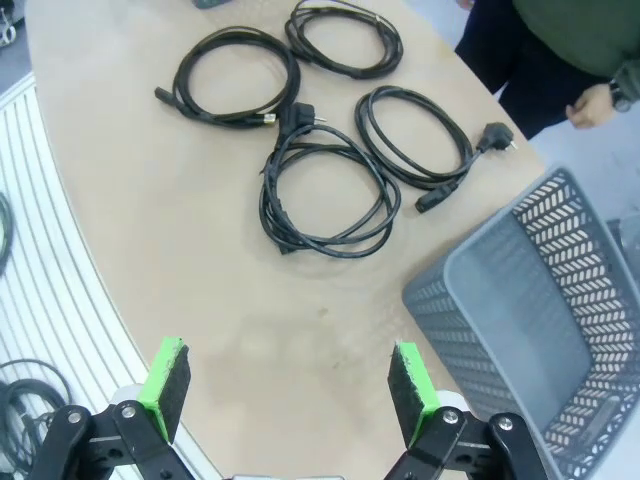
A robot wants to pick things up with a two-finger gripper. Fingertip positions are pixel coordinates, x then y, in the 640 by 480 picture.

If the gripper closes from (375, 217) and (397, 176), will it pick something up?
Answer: No

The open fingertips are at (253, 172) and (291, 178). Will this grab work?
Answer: Yes

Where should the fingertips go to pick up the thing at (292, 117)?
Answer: [[259, 159], [296, 174]]

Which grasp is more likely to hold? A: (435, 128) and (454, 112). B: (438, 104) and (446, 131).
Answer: A

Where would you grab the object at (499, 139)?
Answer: [[451, 152], [480, 172]]

